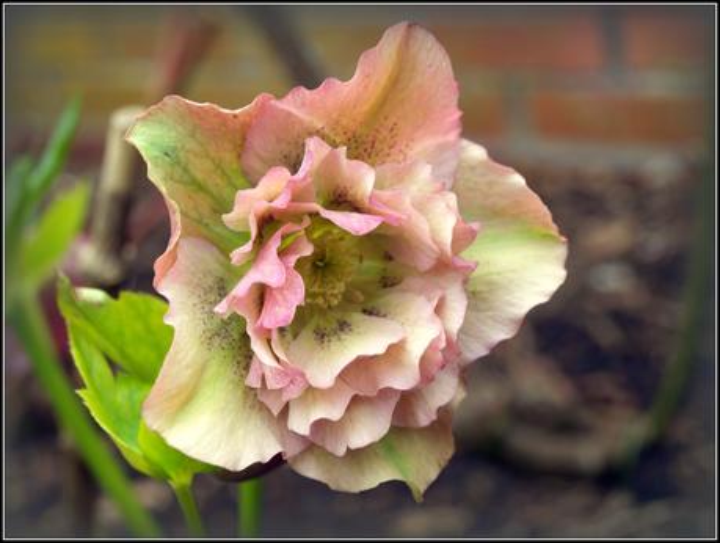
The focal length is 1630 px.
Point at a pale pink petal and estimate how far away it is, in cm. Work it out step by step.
Pixel: (207, 371)
Edge pixels: (184, 237), (226, 468)
Apparent size = sqrt((226 - 184)^2 + (468 - 237)^2) = 235 px
Physical size: about 3.5 cm
Depth = focal length * physical size / apparent size = 1630 * 3.5 / 235 = 24.3 cm
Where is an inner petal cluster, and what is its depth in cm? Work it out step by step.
Pixel: (350, 297)
Edge pixels: (338, 149), (363, 444)
Apparent size = sqrt((363 - 338)^2 + (444 - 149)^2) = 296 px
Physical size: about 4.6 cm
Depth = focal length * physical size / apparent size = 1630 * 4.6 / 296 = 25.3 cm
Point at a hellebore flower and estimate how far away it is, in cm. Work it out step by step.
Pixel: (336, 269)
Edge pixels: (261, 462), (421, 29)
Apparent size = sqrt((421 - 261)^2 + (462 - 29)^2) = 462 px
Physical size: about 7.1 cm
Depth = focal length * physical size / apparent size = 1630 * 7.1 / 462 = 25.0 cm
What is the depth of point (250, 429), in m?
0.248
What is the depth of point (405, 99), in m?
0.256
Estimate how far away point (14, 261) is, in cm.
34.4
